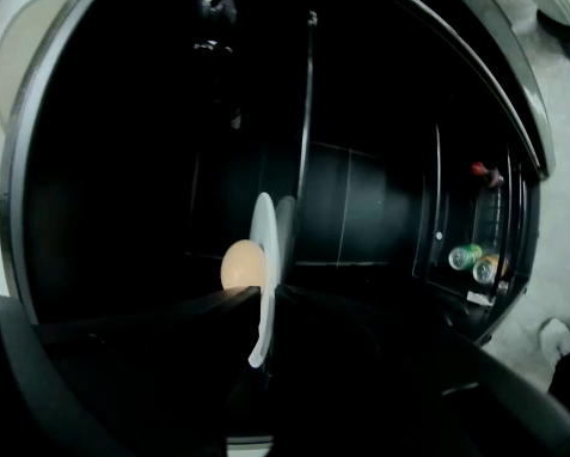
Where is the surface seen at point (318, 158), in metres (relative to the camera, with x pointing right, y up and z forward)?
(0.076, 0.152, 0.374)

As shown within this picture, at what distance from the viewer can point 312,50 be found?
9.1 centimetres

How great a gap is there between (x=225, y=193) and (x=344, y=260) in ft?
1.039

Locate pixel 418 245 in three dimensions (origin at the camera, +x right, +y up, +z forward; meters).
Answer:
(0.374, -0.058, 0.454)

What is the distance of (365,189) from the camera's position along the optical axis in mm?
410

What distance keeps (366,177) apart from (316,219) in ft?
0.526

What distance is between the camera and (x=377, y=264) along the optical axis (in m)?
0.455

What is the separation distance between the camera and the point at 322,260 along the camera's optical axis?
0.425 metres

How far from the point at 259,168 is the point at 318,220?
0.175 m

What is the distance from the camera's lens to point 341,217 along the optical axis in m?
0.414

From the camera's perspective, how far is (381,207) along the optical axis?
1.403ft

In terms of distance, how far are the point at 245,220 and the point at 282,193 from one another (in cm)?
8.9

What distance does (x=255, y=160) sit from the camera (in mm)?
318

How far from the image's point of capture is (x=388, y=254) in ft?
1.503

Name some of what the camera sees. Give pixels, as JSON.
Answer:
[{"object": "round tan food", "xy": [239, 264]}, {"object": "plate", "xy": [262, 233]}]
